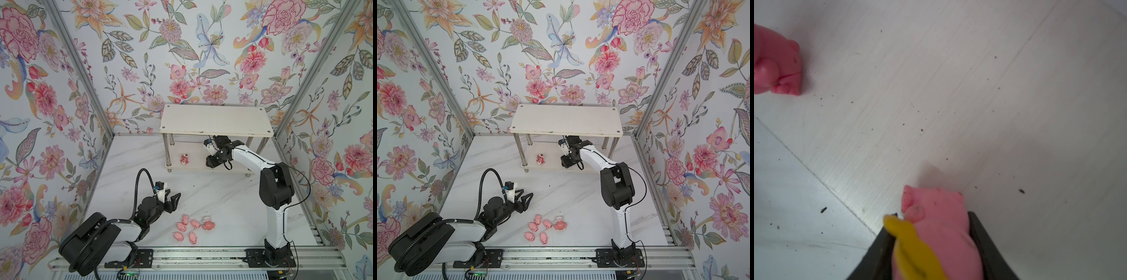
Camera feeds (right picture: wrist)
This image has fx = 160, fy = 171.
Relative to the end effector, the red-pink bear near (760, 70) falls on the left.
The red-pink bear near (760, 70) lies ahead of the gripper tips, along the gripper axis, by 0.033m.
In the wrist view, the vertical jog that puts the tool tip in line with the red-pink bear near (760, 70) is 0.077m up.
